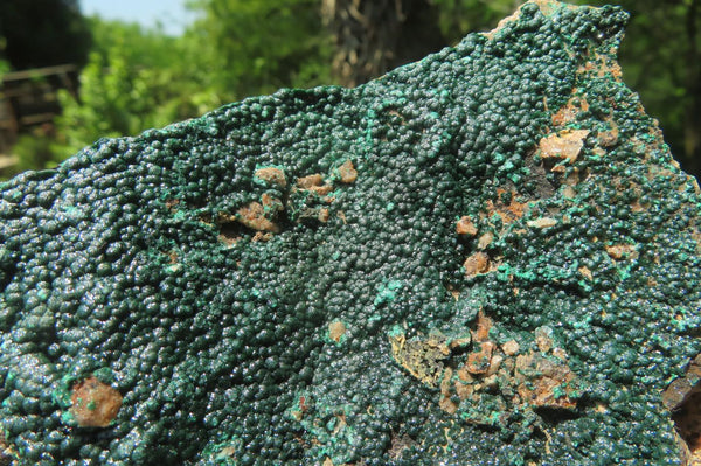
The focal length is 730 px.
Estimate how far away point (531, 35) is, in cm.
17.5
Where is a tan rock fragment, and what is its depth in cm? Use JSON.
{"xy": [95, 403], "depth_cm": 14.4}
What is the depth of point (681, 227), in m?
0.16
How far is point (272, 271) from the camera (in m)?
0.17
